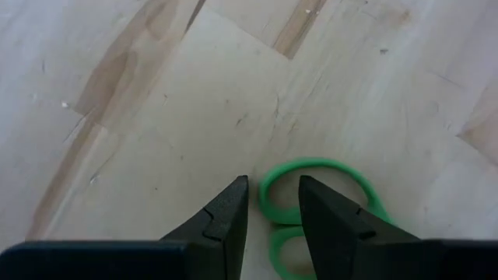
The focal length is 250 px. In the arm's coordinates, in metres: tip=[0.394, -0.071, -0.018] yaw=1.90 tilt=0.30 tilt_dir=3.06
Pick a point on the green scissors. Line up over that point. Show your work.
Green scissors: pixel (285, 217)
Going straight down, the gripper lands at: (274, 186)
Error right in the picture ≈ 0.005 m
Error up in the picture ≈ -0.013 m
Picture right, in the arm's axes = (cos(yaw), sin(yaw)) = (cos(1.90), sin(1.90)) = (-0.323, 0.946)
Picture up, in the arm's axes = (-sin(yaw), cos(yaw)) = (-0.946, -0.323)
Move = error right × picture right + error up × picture up = 0.005 × (-0.323, 0.946) + (-0.013) × (-0.946, -0.323) = (0.011, 0.009) m
Target = tip + move = (0.394, -0.071) + (0.011, 0.009) = (0.405, -0.062) m
Distance to move = √(0.011² + 0.009²) = 0.014 m
Already lined up (within 0.02 m)? 0.014 < 0.02, so yes
